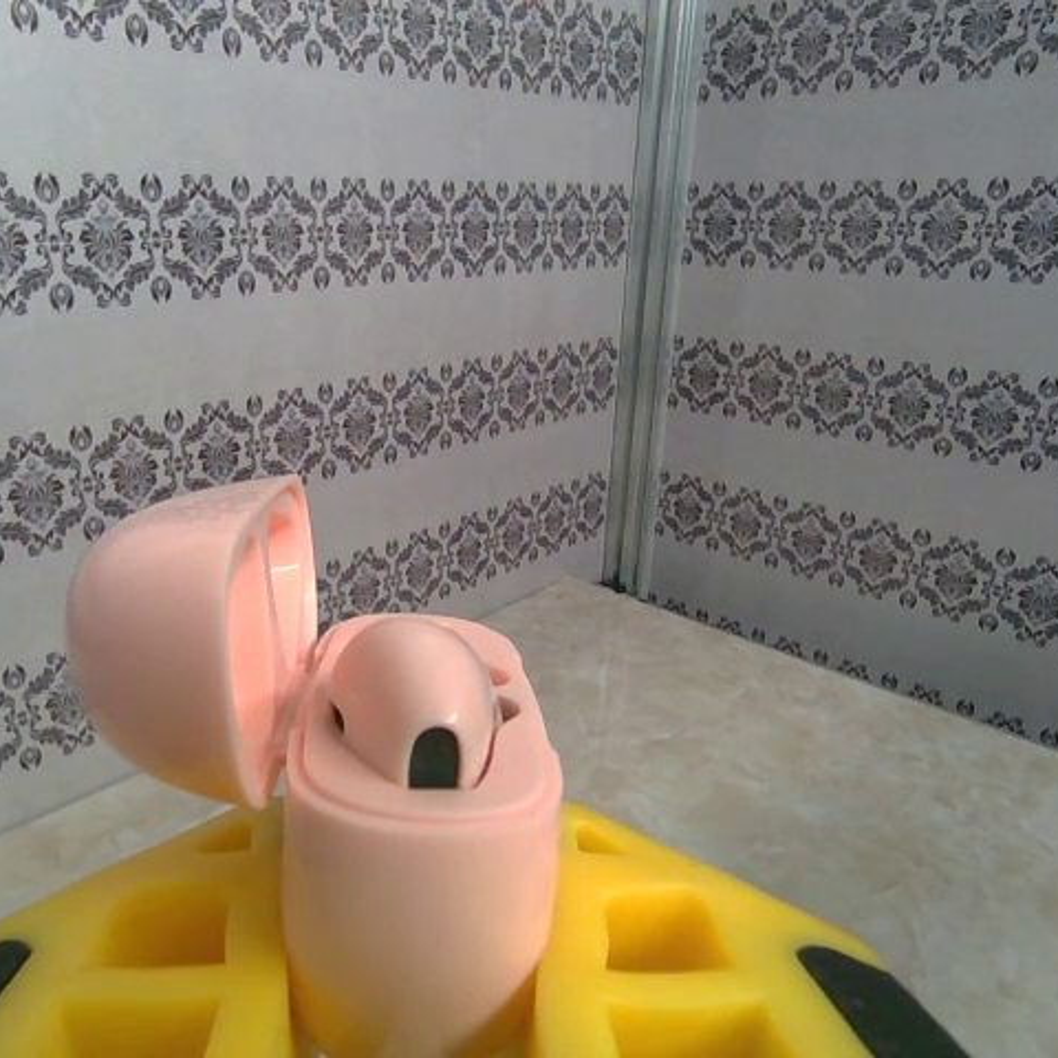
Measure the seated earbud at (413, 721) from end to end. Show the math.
Real span ≈ 1.3 cm
Edges: (413, 618), (413, 787)
Span in the image = 787 − 618 = 169 px
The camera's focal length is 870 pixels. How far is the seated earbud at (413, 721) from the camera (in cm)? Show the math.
Depth = focal length × real span / span in the image = 870 × 1.3 / 169 = 6.7 cm
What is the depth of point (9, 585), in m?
0.49
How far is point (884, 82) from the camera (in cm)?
64.0
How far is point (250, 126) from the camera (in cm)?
52.0
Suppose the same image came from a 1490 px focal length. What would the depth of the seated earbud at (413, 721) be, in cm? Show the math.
Depth = focal length × real span / span in the image = 1490 × 1.3 / 169 = 11.5 cm
